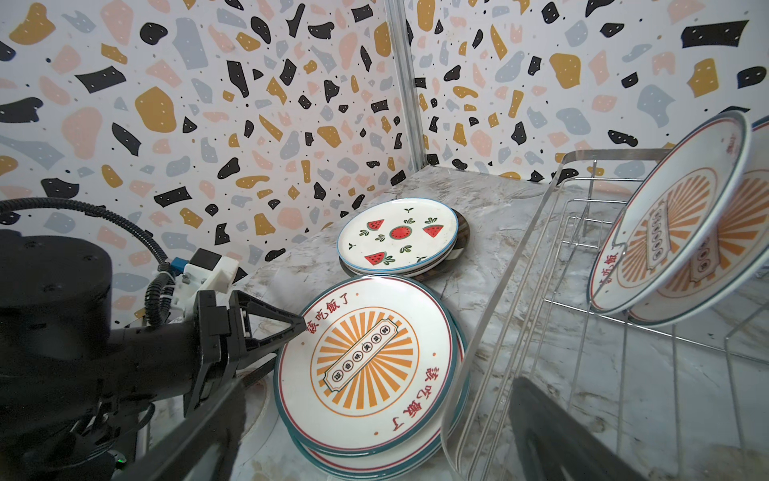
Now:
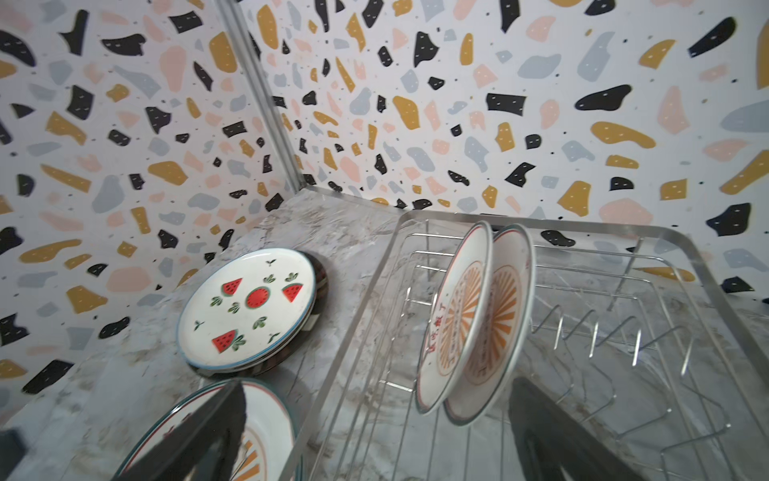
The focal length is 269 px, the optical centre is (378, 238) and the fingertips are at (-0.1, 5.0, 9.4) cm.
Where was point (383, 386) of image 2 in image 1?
[537, 314]
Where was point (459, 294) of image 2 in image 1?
[657, 213]
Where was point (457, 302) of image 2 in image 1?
[653, 221]
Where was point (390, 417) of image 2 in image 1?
[553, 340]
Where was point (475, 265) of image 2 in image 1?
[697, 173]
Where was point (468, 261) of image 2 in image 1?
[677, 174]
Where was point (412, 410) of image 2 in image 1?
[580, 339]
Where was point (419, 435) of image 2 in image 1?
[593, 360]
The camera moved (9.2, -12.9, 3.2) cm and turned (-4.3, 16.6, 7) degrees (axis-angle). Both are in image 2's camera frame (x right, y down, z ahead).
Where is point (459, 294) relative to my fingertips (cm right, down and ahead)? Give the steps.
In image 1: (657, 213)
Lens distortion: small
Without the rotation = (657, 213) rotated by (4.3, -16.6, -7) degrees = (527, 176)
Parallax in y = 176 − 294 = -118 px
Pixels from centre = 176 − 238 = -62 px
Depth = (focal length × move down − pixels from centre × move ahead) / parallax = (269 × (-12.9) − (-62) × 3.2) / (-118) = (-3470.1 − (-198.4)) / (-118) = -3271.7 / (-118) = 27.7 cm
Right of the camera ≈ 8.4 cm
Down from the camera ≈ 5.4 cm
From the fingertips = (right, down, depth) − fingertips = (8.4, 5.4, 27.7) − (-0.1, 5.0, 9.4) = (8.5, 0.4, 18.3) cm
Between the fingers? no
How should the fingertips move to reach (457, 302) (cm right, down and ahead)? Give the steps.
In image 1: (653, 221)
Lens distortion: small
Without the rotation = (653, 221) rotated by (4.3, -16.6, -7) degrees = (525, 183)
Parallax in y = 183 − 302 = -119 px
Pixels from centre = 183 − 238 = -55 px
Depth = (focal length × move down − pixels from centre × move ahead) / parallax = (269 × (-12.9) − (-55) × 3.2) / (-119) = (-3470.1 − (-176)) / (-119) = -3294.1 / (-119) = 27.7 cm
Right of the camera ≈ 8.1 cm
Down from the camera ≈ 6.1 cm
From the fingertips = (right, down, depth) − fingertips = (8.1, 6.1, 27.7) − (-0.1, 5.0, 9.4) = (8.2, 1.1, 18.3) cm
Between the fingers? no
